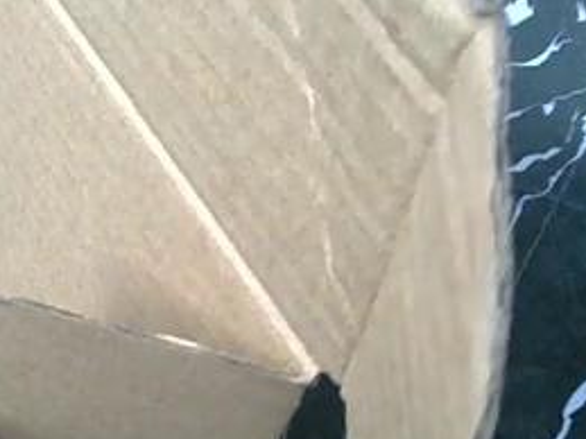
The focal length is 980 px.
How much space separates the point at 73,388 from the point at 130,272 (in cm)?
2.4

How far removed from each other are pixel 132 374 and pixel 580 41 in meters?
0.134

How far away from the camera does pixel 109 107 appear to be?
134mm

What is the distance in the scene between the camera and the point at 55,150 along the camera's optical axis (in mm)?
153

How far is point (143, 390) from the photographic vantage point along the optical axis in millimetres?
116

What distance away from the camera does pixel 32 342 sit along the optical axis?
12.5 centimetres

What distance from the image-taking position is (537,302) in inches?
7.79

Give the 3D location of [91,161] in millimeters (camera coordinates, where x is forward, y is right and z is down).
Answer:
(143, -30, -8)

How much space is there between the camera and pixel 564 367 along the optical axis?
18.9 cm

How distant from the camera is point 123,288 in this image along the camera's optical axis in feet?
0.485

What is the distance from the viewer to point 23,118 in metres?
0.160

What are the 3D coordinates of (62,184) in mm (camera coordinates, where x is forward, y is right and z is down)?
(155, -37, -5)

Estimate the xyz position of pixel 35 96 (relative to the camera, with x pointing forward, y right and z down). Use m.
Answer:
(0.154, -0.041, -0.019)

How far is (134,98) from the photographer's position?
0.417ft
